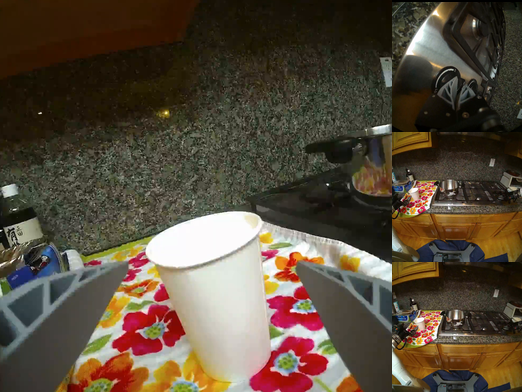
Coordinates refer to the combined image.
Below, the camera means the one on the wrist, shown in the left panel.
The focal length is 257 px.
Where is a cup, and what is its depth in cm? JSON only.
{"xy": [213, 299], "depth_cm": 15.1}
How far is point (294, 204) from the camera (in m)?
0.517
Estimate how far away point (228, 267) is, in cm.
14.8
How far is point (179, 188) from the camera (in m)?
0.663
